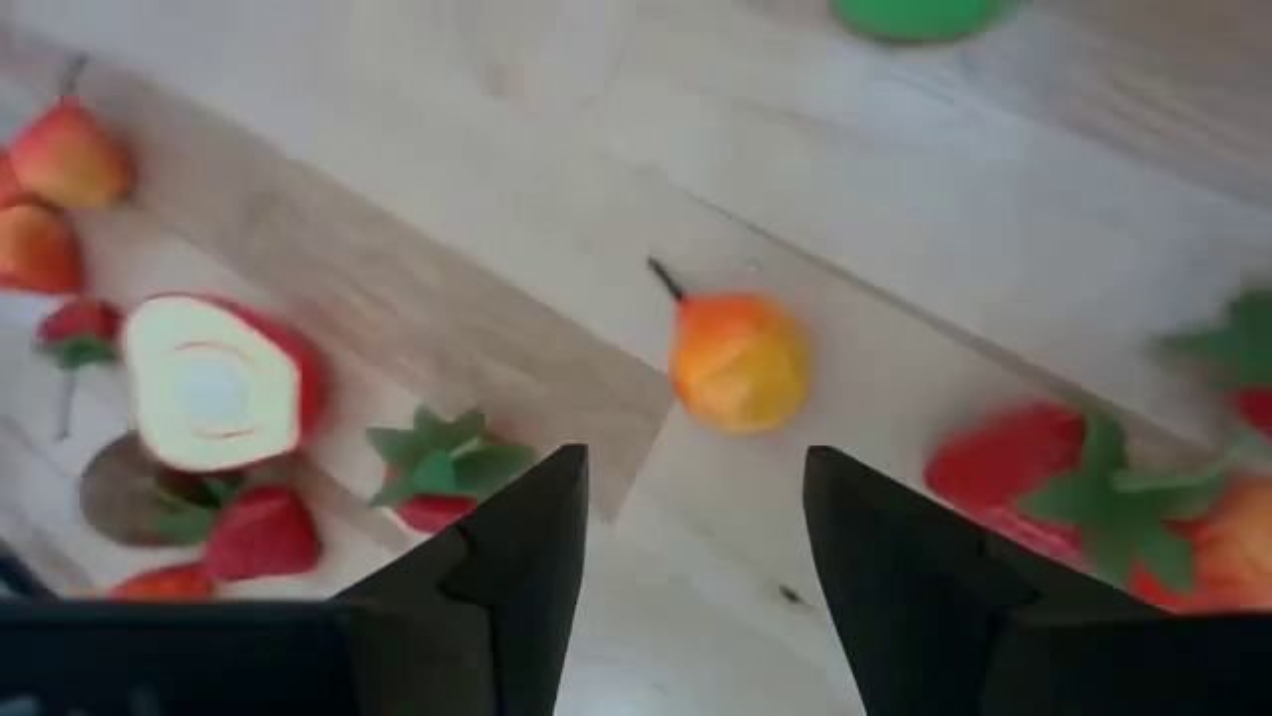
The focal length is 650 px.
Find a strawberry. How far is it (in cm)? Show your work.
Pixel: (448, 464)
Edges: (372, 506), (484, 421)
Size in pixels = √((484 - 372)² + (506 - 421)²) = 141 px
Actual size ≈ 3.5 cm
Distance from the camera = focal length × actual size / size in pixels = 650 × 3.5 / 141 = 16.1 cm
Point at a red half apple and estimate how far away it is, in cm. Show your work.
Pixel: (223, 366)
Edges: (223, 301), (223, 470)
Size in pixels = 470 - 301 = 169 px
Actual size ≈ 5.3 cm
Distance from the camera = focal length × actual size / size in pixels = 650 × 5.3 / 169 = 20.4 cm
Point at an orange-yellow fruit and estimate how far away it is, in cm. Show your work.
Pixel: (740, 355)
Edges: (670, 362), (809, 362)
Size in pixels = 809 - 670 = 139 px
Actual size ≈ 3.0 cm
Distance from the camera = focal length × actual size / size in pixels = 650 × 3.0 / 139 = 14.0 cm
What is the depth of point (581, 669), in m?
0.19
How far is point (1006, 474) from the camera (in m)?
0.12
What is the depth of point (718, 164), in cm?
15.8
